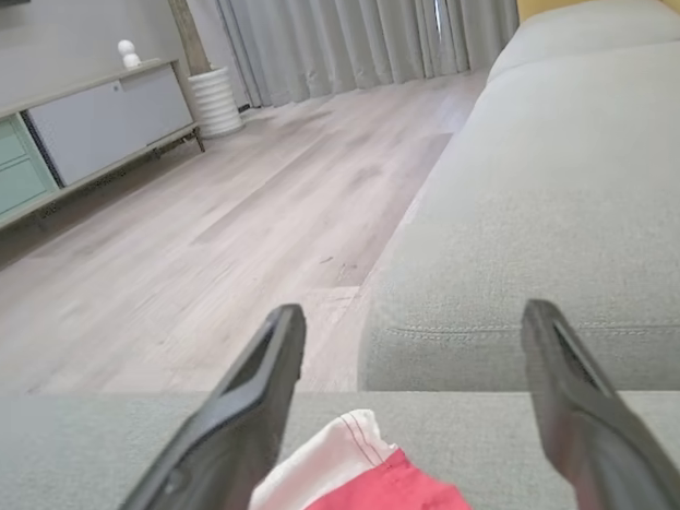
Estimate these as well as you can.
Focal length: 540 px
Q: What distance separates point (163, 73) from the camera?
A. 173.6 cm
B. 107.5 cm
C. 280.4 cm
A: C
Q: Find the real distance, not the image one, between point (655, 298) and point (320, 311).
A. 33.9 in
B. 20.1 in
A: A
